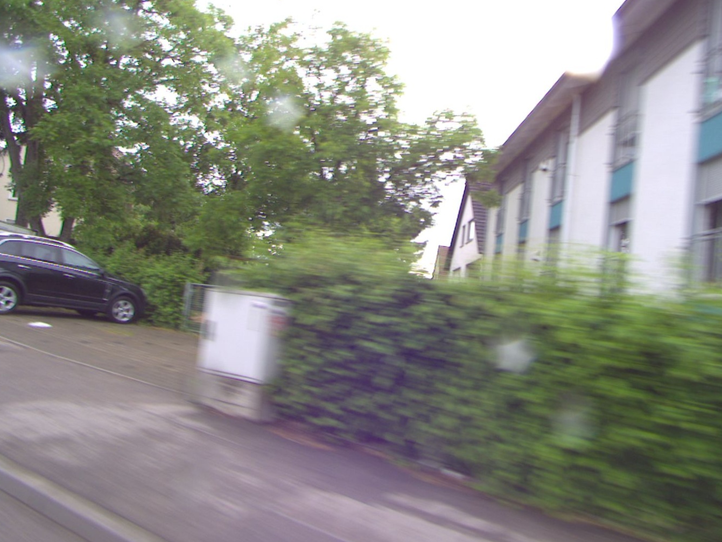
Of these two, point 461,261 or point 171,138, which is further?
point 461,261

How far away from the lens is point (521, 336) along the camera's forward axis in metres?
4.19

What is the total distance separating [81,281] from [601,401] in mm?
12424

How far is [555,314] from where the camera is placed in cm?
401

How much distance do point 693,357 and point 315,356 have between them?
10.6 feet

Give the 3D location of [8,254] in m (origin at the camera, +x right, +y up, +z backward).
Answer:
(-7.52, 0.33, -11.87)

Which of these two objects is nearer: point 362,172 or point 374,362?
point 374,362

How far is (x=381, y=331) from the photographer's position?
4934 mm

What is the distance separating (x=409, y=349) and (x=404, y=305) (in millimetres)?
407

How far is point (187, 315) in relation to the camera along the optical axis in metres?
14.5

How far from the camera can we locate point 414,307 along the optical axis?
4.91 m

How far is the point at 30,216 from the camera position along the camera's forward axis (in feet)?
67.0

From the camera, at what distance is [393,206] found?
16552 mm

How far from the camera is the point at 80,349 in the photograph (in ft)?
28.9

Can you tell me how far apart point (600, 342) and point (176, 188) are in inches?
714

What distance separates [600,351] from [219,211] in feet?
48.0

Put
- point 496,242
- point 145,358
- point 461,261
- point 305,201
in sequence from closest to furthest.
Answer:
point 145,358, point 305,201, point 496,242, point 461,261

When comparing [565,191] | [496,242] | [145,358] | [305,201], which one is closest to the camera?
[145,358]

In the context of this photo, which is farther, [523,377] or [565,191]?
[565,191]

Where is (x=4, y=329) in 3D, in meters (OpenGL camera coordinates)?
(-6.29, -1.00, -9.74)

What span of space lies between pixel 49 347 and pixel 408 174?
10.6 meters

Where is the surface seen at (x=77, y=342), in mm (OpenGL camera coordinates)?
(-4929, -1203, -9538)

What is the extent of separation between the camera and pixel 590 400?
384 centimetres
